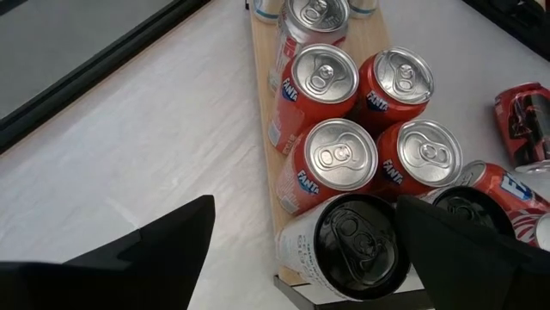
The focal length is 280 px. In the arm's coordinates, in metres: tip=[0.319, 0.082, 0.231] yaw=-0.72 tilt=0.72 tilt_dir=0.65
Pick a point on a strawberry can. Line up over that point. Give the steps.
Strawberry can: at (329, 168)
Where the gripper would land: (253, 243)
Offset right in the picture ≈ 0.038 m
Offset up in the picture ≈ 0.040 m
Picture right, in the arm's axes = (cos(yaw), sin(yaw)) = (cos(-0.72), sin(-0.72)) = (0.752, -0.659)
Picture up, in the arm's axes = (-sin(yaw), cos(yaw)) = (0.659, 0.752)
Move = offset right × picture right + offset up × picture up = 0.038 × (0.752, -0.659) + 0.040 × (0.659, 0.752) = (0.055, 0.005) m
Target = tip + move = (0.319, 0.082) + (0.055, 0.005) = (0.374, 0.087) m
Length of the move = √(0.055² + 0.005²) = 0.055 m
Lined up before the move (within 0.02 m)? 0.055 ≥ 0.02, so no
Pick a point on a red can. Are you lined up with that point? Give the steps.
Red can: at (318, 89)
Where the gripper would land: (253, 243)
Offset right in the picture ≈ 0.033 m
Offset up in the picture ≈ 0.102 m
Picture right, in the arm's axes = (cos(yaw), sin(yaw)) = (cos(-0.72), sin(-0.72)) = (0.752, -0.659)
Picture up, in the arm's axes = (-sin(yaw), cos(yaw)) = (0.659, 0.752)
Move = offset right × picture right + offset up × picture up = 0.033 × (0.752, -0.659) + 0.102 × (0.659, 0.752) = (0.092, 0.055) m
Target = tip + move = (0.319, 0.082) + (0.092, 0.055) = (0.411, 0.137) m
Length of the move = √(0.092² + 0.055²) = 0.107 m
Lined up (within 0.02 m)? 0.107 ≥ 0.02, so no
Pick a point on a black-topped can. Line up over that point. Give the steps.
Black-topped can: at (339, 244)
Where the gripper would land: (253, 243)
Offset right in the picture ≈ 0.029 m
Offset up in the picture ≈ -0.012 m
Picture right, in the arm's axes = (cos(yaw), sin(yaw)) = (cos(-0.72), sin(-0.72)) = (0.752, -0.659)
Picture up, in the arm's axes = (-sin(yaw), cos(yaw)) = (0.659, 0.752)
Move = offset right × picture right + offset up × picture up = 0.029 × (0.752, -0.659) + (-0.012) × (0.659, 0.752) = (0.014, -0.028) m
Target = tip + move = (0.319, 0.082) + (0.014, -0.028) = (0.333, 0.054) m
Length of the move = √(0.014² + (-0.028)²) = 0.031 m
Lined up before the move (within 0.02 m)? 0.031 ≥ 0.02, so no
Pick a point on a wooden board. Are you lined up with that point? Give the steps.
Wooden board: at (367, 40)
Where the gripper would land: (253, 243)
Offset right in the picture ≈ 0.150 m
Offset up in the picture ≈ 0.271 m
Picture right, in the arm's axes = (cos(yaw), sin(yaw)) = (cos(-0.72), sin(-0.72)) = (0.752, -0.659)
Picture up, in the arm's axes = (-sin(yaw), cos(yaw)) = (0.659, 0.752)
Move = offset right × picture right + offset up × picture up = 0.150 × (0.752, -0.659) + 0.271 × (0.659, 0.752) = (0.291, 0.105) m
Target = tip + move = (0.319, 0.082) + (0.291, 0.105) = (0.610, 0.187) m
Length of the move = √(0.291² + 0.105²) = 0.309 m
Lined up (within 0.02 m)? 0.309 ≥ 0.02, so no
